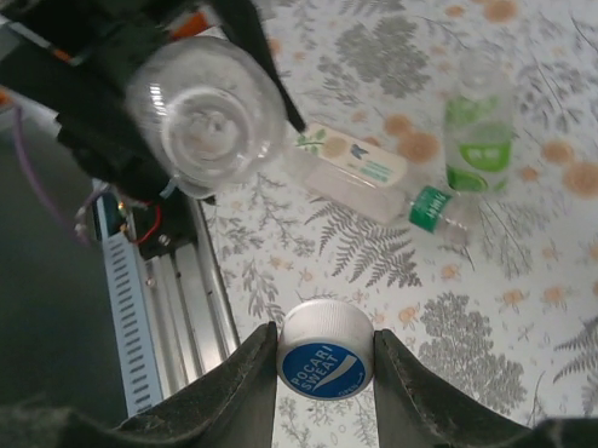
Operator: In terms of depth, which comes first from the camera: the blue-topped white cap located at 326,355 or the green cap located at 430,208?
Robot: the blue-topped white cap
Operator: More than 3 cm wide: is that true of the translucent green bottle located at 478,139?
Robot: yes
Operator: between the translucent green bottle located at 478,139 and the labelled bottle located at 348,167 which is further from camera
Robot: the labelled bottle
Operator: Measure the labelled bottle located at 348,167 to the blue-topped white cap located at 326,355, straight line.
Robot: approx. 35.2 cm
